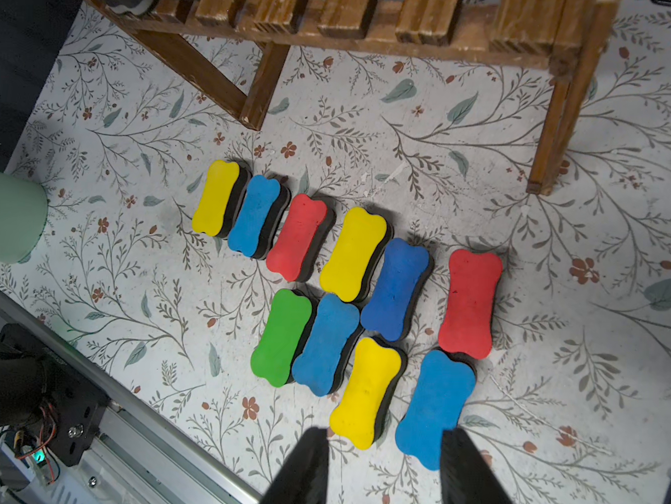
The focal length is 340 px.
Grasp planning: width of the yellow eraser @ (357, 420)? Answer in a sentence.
A grasp on the yellow eraser @ (357, 420) requires a jaw opening of about 1.3 inches.
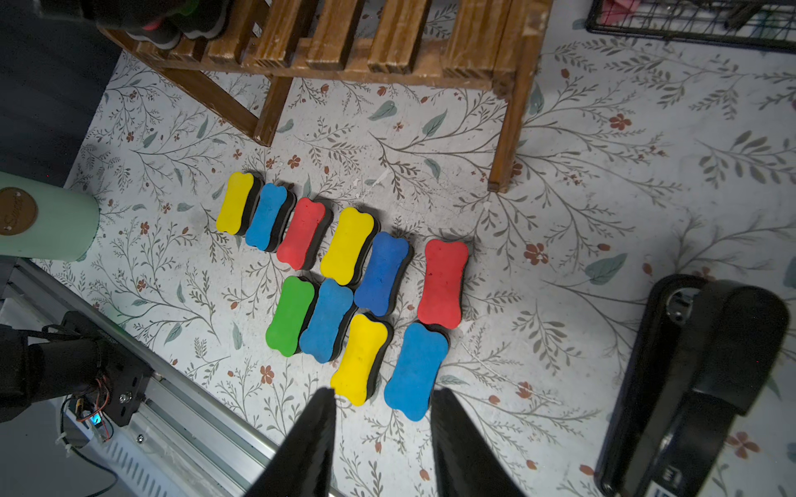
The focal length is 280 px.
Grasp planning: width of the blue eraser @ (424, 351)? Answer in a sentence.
A grasp on the blue eraser @ (424, 351) requires a jaw opening of about 1.4 inches.
